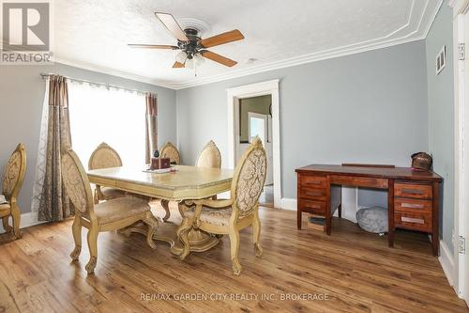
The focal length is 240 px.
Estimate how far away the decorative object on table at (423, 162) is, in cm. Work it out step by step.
Endpoints: (411, 161), (433, 161)
Real size ≈ 23.4 cm
Apparent size = 433 - 411 = 22 px
Distance = focal length · real size / apparent size = 240 · 23.4 / 22 = 255.3 cm
